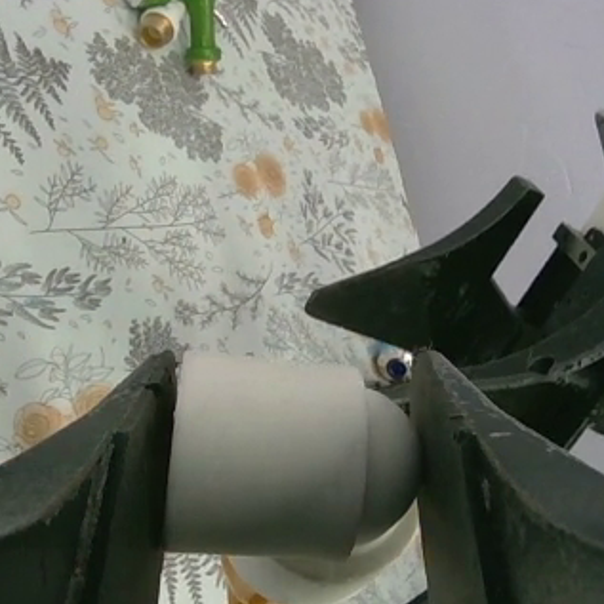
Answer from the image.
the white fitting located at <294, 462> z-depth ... 11.5 centimeters.
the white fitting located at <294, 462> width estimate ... 4.1 centimeters.
